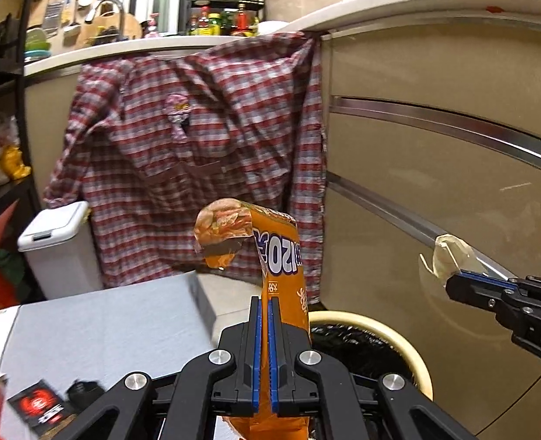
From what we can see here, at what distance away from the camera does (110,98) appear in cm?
64.0

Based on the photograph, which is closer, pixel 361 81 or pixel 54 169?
pixel 361 81

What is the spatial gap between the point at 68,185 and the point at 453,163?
947mm

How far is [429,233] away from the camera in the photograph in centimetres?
36.8

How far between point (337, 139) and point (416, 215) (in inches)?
9.71

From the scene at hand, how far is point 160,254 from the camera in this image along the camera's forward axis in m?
0.910

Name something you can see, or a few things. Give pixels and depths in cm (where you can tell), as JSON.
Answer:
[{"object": "paper", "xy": [446, 254], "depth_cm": 15.7}, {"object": "white lidded bin", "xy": [56, 250], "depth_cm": 52.4}, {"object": "black packet", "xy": [40, 407]}, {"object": "plaid shirt", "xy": [195, 145], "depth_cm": 72.6}, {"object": "grey mat", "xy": [104, 328], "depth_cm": 32.0}, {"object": "orange snack wrapper", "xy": [283, 285], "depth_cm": 14.6}]

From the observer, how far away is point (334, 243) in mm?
615

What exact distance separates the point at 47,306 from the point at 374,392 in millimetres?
510

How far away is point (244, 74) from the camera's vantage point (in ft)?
1.929

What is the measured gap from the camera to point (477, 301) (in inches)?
4.93

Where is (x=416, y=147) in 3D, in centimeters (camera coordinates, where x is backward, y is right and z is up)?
(-36.7, 22.9, 11.7)

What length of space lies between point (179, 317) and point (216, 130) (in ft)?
1.630

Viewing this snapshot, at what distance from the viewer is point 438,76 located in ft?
0.970

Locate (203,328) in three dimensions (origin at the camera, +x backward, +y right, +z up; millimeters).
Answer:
(-348, -95, -152)

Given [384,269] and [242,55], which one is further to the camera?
[242,55]

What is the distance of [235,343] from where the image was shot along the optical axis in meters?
0.085

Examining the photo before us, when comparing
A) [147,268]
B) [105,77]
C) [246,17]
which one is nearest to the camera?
[105,77]
